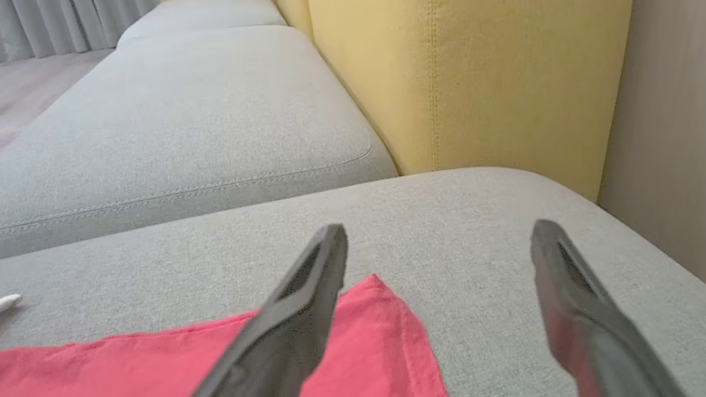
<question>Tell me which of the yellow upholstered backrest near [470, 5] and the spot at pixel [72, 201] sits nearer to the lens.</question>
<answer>yellow upholstered backrest near [470, 5]</answer>
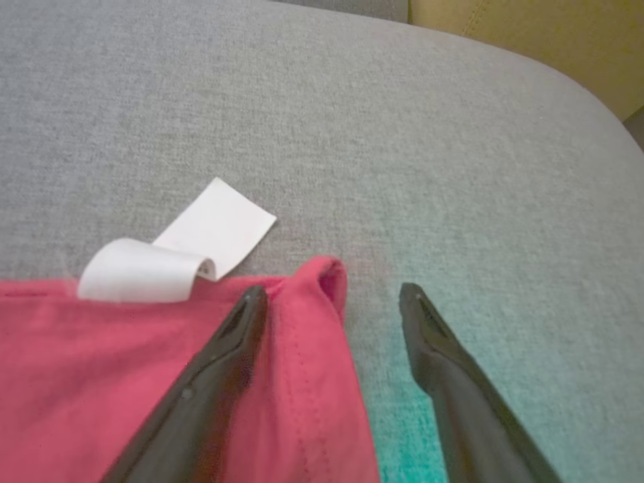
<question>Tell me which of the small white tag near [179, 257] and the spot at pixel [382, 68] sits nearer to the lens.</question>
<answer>small white tag near [179, 257]</answer>
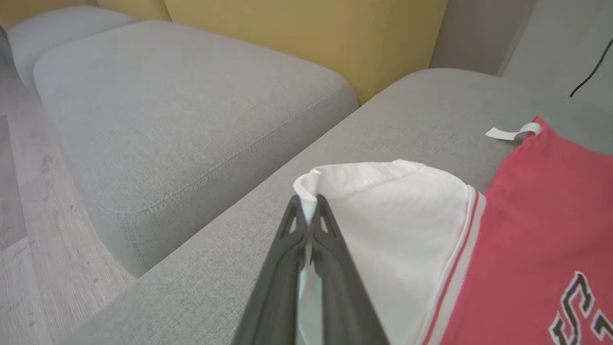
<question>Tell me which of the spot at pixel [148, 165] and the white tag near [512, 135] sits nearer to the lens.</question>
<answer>white tag near [512, 135]</answer>
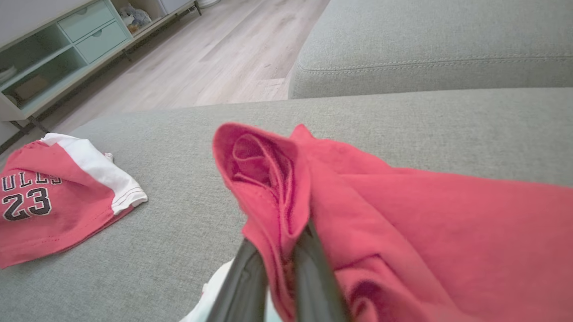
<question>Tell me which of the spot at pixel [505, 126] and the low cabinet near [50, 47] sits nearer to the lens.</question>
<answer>spot at pixel [505, 126]</answer>
